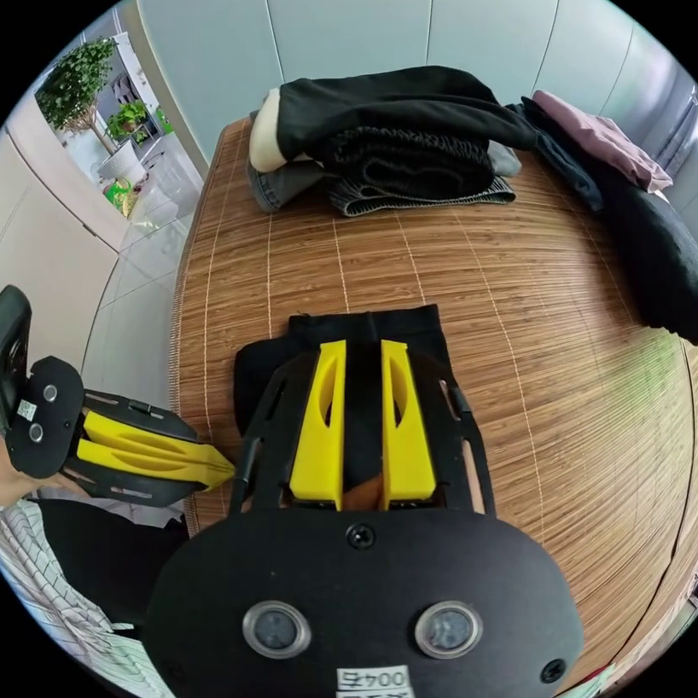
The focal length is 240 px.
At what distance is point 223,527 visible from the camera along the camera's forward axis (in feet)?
0.147

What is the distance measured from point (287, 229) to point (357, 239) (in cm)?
8.6

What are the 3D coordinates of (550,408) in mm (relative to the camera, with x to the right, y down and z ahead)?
(209, 61, 187)

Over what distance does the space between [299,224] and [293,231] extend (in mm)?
13

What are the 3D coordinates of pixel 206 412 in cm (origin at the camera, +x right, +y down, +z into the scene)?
(-14.5, 6.2, 21.1)

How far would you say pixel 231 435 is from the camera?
203 mm

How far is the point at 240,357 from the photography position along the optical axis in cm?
21.5

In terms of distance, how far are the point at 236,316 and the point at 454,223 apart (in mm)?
278

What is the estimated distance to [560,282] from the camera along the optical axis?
22.5cm

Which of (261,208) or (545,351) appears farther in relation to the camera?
(261,208)

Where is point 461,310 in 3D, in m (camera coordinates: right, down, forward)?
(0.114, -0.040, 0.224)

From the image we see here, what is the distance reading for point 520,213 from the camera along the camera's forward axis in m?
0.259

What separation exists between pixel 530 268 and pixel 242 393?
35.3cm

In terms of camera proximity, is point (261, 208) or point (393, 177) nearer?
point (393, 177)

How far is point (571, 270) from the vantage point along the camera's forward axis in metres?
0.229

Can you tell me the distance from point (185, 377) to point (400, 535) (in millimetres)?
261

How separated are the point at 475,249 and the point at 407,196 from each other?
101 mm

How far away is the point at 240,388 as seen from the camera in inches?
8.16

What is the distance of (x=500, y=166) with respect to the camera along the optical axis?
233mm

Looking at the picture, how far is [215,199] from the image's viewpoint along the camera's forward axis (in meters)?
0.299

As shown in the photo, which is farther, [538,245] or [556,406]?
[538,245]
